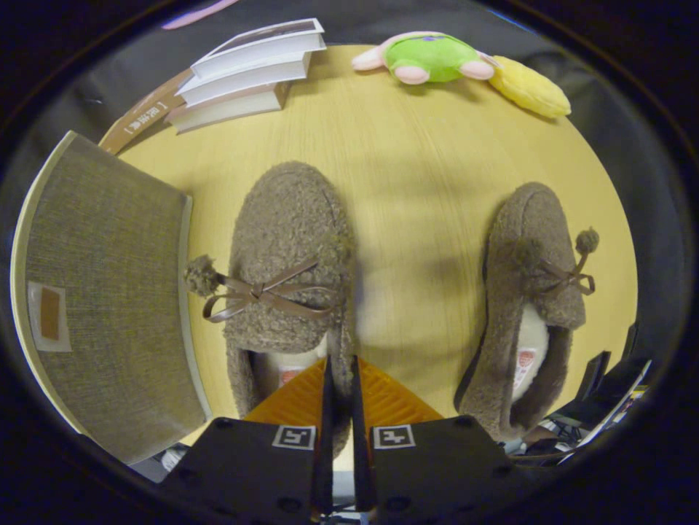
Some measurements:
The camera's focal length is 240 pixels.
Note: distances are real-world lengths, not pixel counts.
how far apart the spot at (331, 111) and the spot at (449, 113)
about 0.151 m
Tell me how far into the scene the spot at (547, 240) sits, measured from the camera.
about 0.119 m
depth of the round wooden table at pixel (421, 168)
about 0.210 m
